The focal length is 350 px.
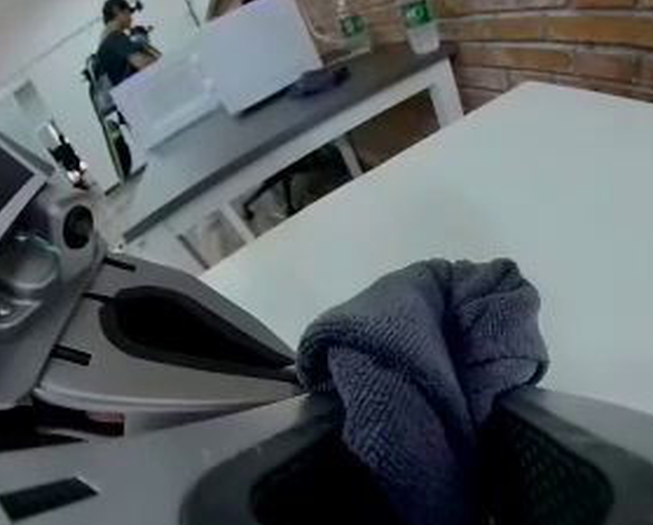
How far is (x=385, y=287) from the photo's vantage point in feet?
0.359

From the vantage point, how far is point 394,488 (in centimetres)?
8.0

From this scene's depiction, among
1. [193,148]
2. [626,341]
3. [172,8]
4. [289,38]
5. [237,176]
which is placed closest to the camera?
[626,341]

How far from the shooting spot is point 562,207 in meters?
0.202

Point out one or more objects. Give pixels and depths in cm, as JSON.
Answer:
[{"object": "bunched dark-blue cloth", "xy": [431, 333], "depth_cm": 9.6}]

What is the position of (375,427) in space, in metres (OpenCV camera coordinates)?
(0.010, 0.040, 0.083)

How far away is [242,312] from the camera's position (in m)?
0.186

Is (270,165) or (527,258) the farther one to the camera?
(270,165)

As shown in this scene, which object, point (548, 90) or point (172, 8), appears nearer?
point (548, 90)

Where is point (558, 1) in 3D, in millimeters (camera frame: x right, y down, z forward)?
(335, -403, 366)

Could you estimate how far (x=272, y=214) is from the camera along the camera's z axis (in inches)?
82.60

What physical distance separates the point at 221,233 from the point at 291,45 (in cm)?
165.4

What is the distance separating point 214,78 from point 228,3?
2.374m

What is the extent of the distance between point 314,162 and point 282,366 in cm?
205.2

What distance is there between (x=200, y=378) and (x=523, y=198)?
0.229 metres

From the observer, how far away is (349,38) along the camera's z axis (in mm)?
924

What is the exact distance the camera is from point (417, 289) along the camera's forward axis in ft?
0.353

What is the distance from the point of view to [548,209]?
20.7cm
